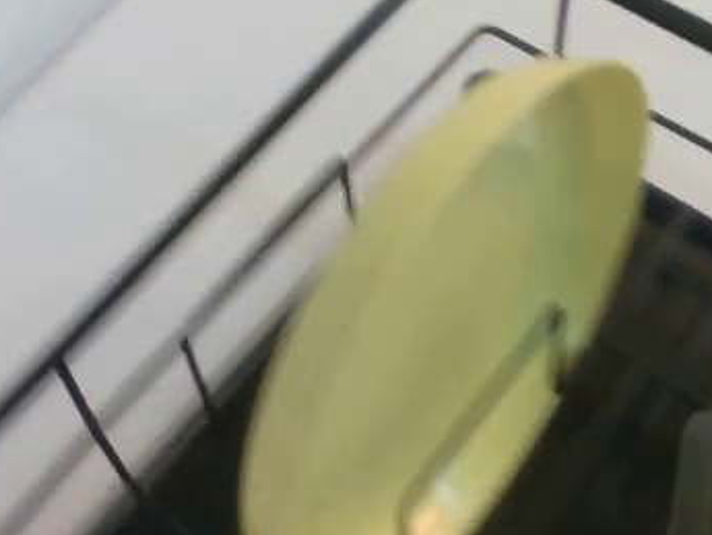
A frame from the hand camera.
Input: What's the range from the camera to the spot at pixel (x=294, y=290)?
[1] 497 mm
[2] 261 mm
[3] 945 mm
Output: 1
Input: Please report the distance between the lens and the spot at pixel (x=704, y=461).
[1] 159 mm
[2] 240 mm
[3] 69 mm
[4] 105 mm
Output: 4
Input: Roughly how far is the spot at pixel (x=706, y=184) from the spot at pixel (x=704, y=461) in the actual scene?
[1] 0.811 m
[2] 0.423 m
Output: 2
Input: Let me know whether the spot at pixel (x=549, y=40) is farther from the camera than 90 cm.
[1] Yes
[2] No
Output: 2
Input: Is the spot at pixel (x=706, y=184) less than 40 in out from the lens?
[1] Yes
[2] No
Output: 1
